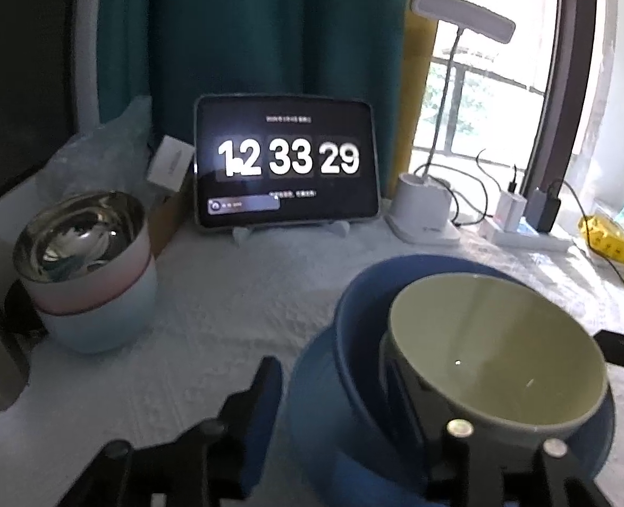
What's the front-to-back distance from the point at (x=302, y=185) to the point at (x=562, y=178), relative to the camera? I need it in cm.

13.1

How far back from the lens is the point at (x=342, y=213)? I need it in cm.

43.6

If you measured from the camera, would the point at (x=405, y=405) or the point at (x=226, y=256) be closer?

point at (x=405, y=405)

